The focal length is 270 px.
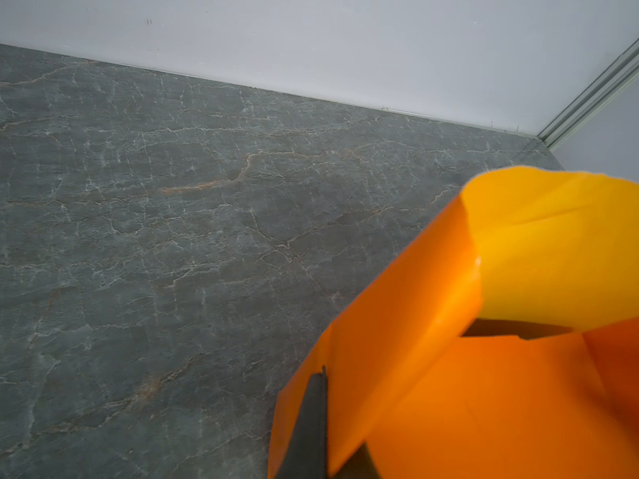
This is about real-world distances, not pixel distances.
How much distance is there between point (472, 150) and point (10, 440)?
603 mm

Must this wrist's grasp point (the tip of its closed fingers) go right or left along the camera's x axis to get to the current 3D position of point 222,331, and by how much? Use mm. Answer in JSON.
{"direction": "left", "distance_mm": 79}

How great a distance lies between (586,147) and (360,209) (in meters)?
0.562

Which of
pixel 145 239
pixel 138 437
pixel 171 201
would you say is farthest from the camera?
pixel 171 201

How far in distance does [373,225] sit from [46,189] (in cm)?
31.9

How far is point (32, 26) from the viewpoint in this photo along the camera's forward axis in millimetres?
318

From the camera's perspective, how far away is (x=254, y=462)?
0.608ft

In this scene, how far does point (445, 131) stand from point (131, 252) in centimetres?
49.5

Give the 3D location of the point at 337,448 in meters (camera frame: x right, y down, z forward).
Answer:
(0.004, 0.046, 0.064)

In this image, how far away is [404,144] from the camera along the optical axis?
0.425 metres

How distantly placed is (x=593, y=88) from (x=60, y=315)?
869 millimetres

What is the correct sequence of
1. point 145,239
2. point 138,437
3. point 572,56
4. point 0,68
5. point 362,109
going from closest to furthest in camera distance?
point 138,437, point 145,239, point 0,68, point 362,109, point 572,56

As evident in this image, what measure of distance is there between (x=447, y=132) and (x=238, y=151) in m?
0.370

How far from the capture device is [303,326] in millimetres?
240

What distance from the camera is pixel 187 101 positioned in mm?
343

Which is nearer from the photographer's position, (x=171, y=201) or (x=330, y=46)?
(x=171, y=201)

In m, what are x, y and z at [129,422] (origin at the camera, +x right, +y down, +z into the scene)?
(-0.124, 0.112, 0.179)

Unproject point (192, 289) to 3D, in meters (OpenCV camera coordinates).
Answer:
(-0.108, 0.040, 0.231)

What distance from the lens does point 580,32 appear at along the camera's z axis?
1.472 feet

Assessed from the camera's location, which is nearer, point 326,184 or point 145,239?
point 145,239

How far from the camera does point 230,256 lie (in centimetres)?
25.5

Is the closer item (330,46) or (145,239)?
(145,239)

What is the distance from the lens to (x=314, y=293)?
0.258m

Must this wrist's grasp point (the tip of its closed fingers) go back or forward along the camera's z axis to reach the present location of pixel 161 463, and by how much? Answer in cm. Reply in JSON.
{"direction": "forward", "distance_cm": 7.8}

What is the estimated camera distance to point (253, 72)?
0.397 metres

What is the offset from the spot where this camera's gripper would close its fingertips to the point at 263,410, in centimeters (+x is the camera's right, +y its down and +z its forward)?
(-4.1, 6.8, 10.7)

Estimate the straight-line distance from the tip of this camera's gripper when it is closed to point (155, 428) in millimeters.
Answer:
153
